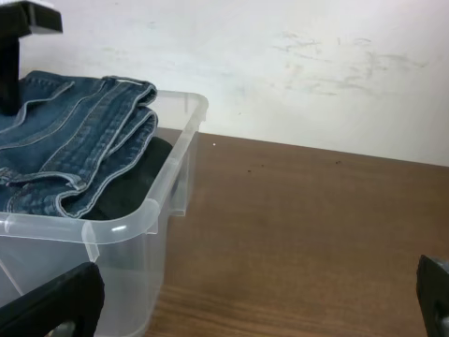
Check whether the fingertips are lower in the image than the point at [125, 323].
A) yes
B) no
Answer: B
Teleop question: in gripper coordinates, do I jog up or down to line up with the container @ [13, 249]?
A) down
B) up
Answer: A
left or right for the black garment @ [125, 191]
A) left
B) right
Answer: A
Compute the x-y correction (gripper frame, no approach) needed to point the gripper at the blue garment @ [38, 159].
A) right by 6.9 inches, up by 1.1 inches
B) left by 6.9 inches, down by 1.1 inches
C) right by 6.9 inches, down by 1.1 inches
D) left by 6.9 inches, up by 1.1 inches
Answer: B
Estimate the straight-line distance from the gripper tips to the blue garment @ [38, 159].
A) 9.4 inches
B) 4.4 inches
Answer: A
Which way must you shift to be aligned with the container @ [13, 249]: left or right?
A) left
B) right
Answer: A
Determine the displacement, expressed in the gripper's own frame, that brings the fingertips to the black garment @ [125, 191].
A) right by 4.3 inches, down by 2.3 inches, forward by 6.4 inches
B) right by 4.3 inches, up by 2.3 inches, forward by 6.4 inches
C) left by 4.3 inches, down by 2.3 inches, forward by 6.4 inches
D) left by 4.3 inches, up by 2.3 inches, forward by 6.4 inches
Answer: C
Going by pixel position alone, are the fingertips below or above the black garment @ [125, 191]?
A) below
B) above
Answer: A
